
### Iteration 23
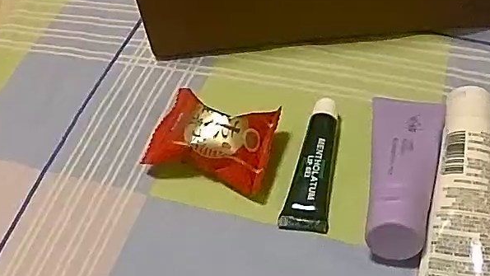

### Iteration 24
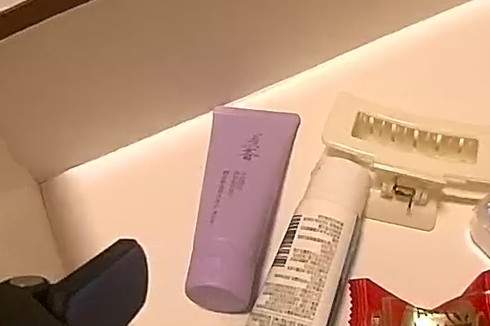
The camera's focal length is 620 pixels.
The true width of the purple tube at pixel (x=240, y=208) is 3.6 cm.
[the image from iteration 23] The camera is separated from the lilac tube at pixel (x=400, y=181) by 29.8 cm.
